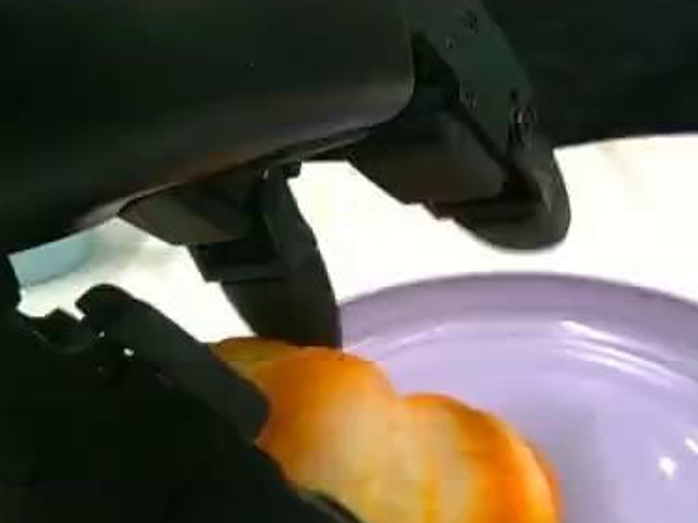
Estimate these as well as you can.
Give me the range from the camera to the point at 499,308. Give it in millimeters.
281 millimeters
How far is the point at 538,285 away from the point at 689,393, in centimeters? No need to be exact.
7 centimeters
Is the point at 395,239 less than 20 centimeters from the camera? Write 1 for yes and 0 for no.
0
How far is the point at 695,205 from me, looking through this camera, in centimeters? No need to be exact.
38 centimeters
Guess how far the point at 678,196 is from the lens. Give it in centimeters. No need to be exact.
39 centimeters
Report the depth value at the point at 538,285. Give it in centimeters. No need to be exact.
28 centimeters
